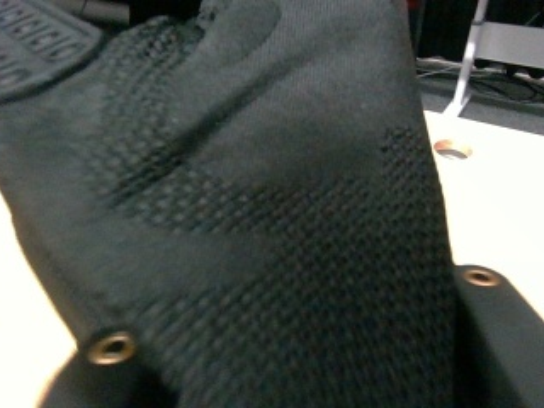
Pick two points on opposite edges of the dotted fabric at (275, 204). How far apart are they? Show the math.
Actual span ≈ 9.0 cm
Edge pixels: (9, 204), (442, 204)
Apparent span = 442 − 9 = 433 px
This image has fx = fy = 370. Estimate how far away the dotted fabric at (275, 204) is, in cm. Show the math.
Distance = focal length × actual span ÷ apparent span = 370 × 9.0 ÷ 433 = 7.7 cm
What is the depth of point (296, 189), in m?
0.074
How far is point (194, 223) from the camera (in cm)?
6.8
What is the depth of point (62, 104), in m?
0.080
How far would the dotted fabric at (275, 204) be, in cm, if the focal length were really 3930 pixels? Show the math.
Distance = focal length × actual span ÷ apparent span = 3930 × 9.0 ÷ 433 = 81.7 cm
